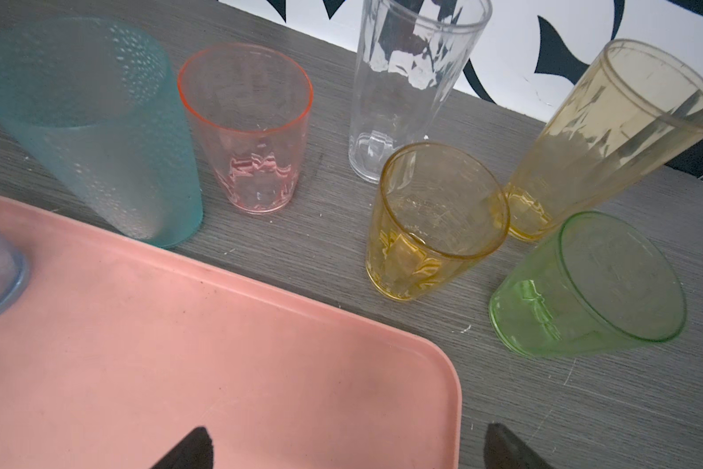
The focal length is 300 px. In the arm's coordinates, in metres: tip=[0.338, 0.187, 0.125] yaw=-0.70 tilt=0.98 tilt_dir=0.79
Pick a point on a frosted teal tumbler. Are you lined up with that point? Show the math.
Frosted teal tumbler: pixel (74, 82)
Where the gripper would land if it went straight down: (325, 441)
Error right in the picture ≈ -0.156 m
Error up in the picture ≈ 0.170 m
Picture right, in the arm's axes = (cos(yaw), sin(yaw)) = (cos(-0.70), sin(-0.70)) = (0.765, -0.644)
Picture up, in the arm's axes = (-sin(yaw), cos(yaw)) = (0.644, 0.765)
Move = error right * picture right + error up * picture up = -0.156 * (0.765, -0.644) + 0.170 * (0.644, 0.765) = (-0.010, 0.231) m
New position = tip + move = (0.338, 0.187) + (-0.010, 0.231) = (0.328, 0.418) m
Distance to move = sqrt((-0.010)^2 + 0.231^2) = 0.231 m
Lined up (within 0.02 m)? 0.231 >= 0.02, so no
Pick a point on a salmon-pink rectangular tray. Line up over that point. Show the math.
Salmon-pink rectangular tray: pixel (140, 346)
Where the gripper would land if it went straight down: (325, 441)
Error right in the picture ≈ -0.125 m
Error up in the picture ≈ 0.052 m
Picture right, in the arm's axes = (cos(yaw), sin(yaw)) = (cos(-0.70), sin(-0.70)) = (0.765, -0.644)
Picture up, in the arm's axes = (-sin(yaw), cos(yaw)) = (0.644, 0.765)
Move = error right * picture right + error up * picture up = -0.125 * (0.765, -0.644) + 0.052 * (0.644, 0.765) = (-0.062, 0.120) m
New position = tip + move = (0.338, 0.187) + (-0.062, 0.120) = (0.276, 0.307) m
Distance to move = sqrt((-0.062)^2 + 0.120^2) = 0.135 m
Lined up to begin with (within 0.02 m)? 0.135 >= 0.02, so no
